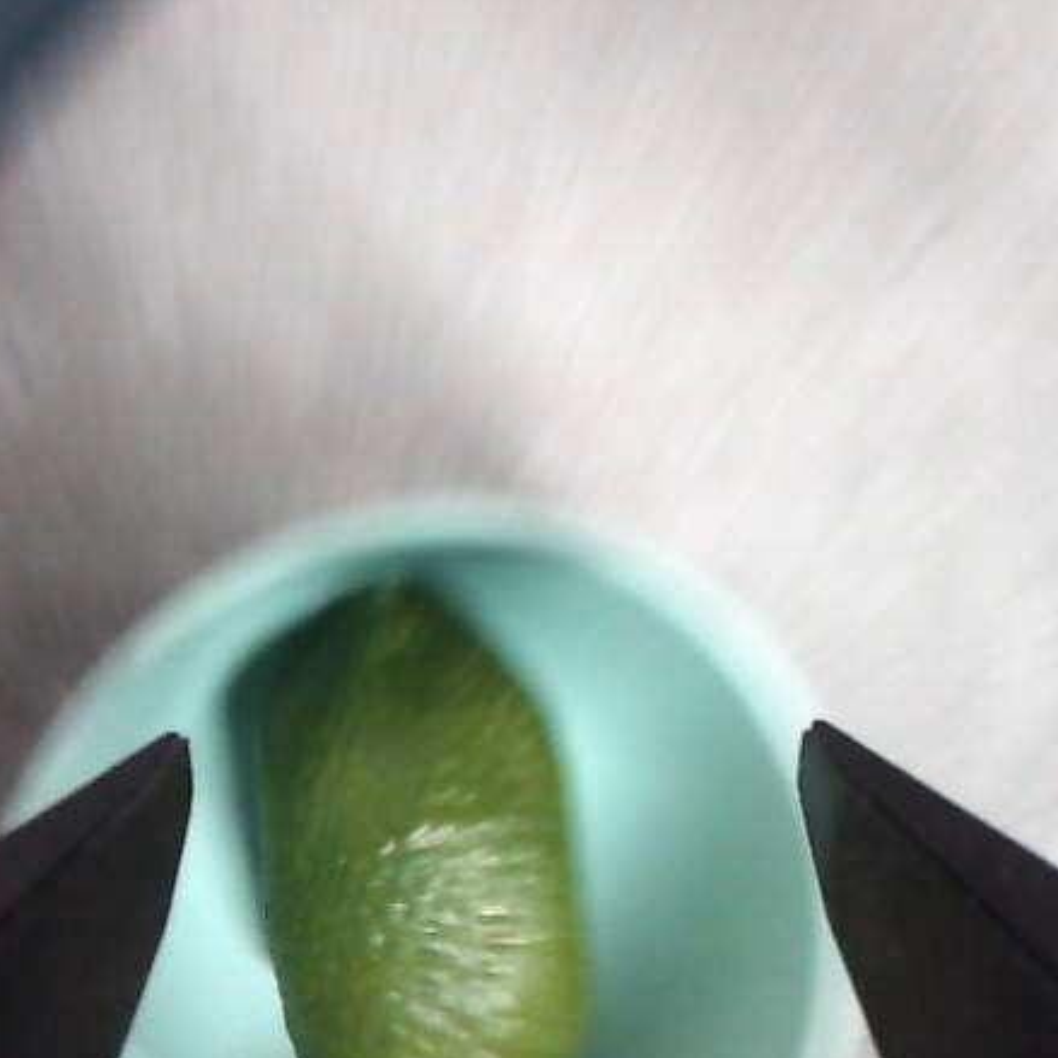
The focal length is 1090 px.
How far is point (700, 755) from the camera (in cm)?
18.0
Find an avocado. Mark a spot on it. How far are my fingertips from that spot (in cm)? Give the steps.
Where the fingertips would meet: pixel (508, 758), depth ≈ 12.3 cm
Avocado: pixel (422, 883), depth ≈ 15.8 cm
Ahead = object depth - fingertip depth = 15.8 - 12.3 = 3.5 cm
Right of the fingertips ≈ -1.2 cm
Down from the fingertips ≈ 2.6 cm
Total distance = √(ahead² + right² + down²) = √(3.5² + (-1.2)² + 2.6²) = 4.5 cm
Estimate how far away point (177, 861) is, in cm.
11.8
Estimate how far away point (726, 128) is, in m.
0.229
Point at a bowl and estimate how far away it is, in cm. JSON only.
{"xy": [676, 714], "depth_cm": 18.1}
